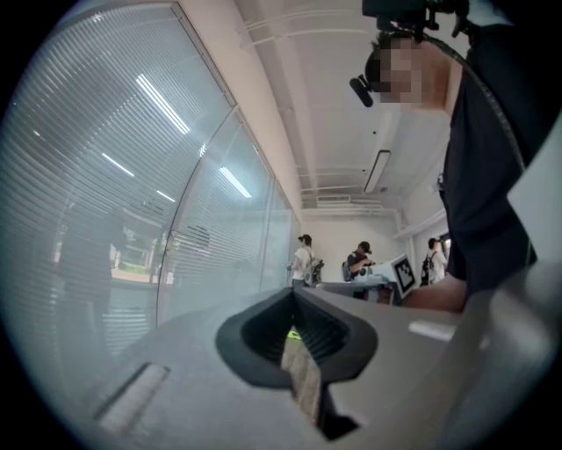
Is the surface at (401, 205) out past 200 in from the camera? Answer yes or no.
No
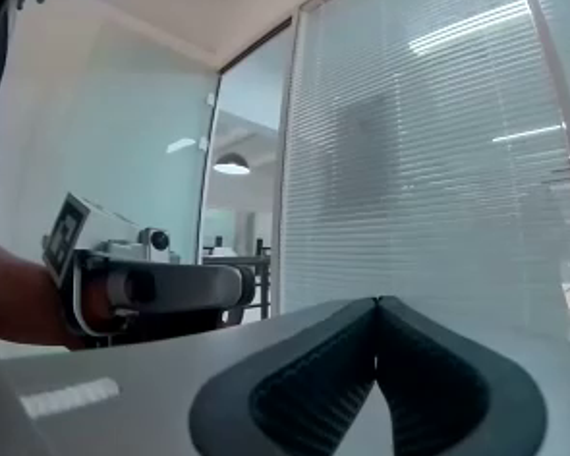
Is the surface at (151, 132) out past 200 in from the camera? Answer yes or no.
No
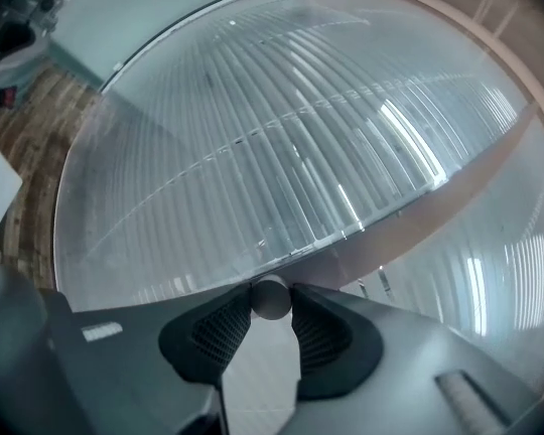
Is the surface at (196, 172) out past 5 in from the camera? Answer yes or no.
Yes
